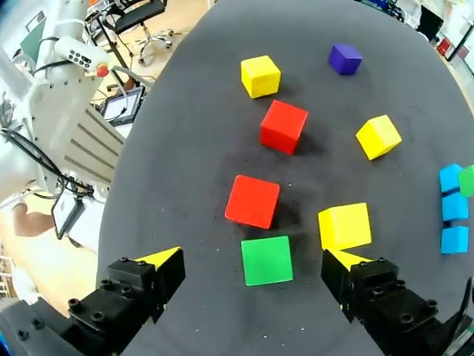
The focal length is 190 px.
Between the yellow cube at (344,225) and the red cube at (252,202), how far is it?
6.3cm
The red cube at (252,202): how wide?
3.0cm
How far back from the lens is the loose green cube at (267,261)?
11.1cm
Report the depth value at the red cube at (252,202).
12.1cm
